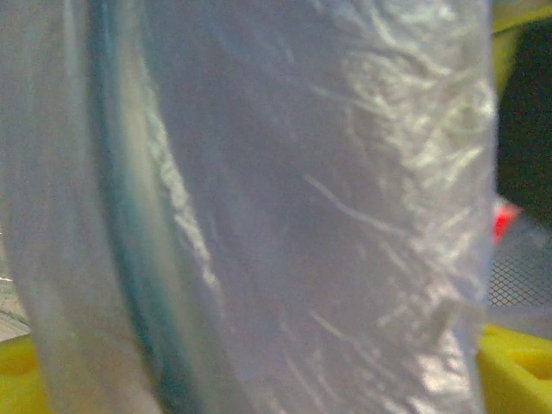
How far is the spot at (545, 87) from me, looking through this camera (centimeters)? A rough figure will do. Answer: The z-distance from the camera to the spot at (545, 87) is 7 centimeters.
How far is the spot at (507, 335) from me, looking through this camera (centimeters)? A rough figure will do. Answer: The z-distance from the camera to the spot at (507, 335) is 7 centimeters.
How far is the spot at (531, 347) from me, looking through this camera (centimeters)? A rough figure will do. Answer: The z-distance from the camera to the spot at (531, 347) is 7 centimeters.
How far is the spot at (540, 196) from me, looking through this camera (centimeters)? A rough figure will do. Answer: The z-distance from the camera to the spot at (540, 196) is 8 centimeters.
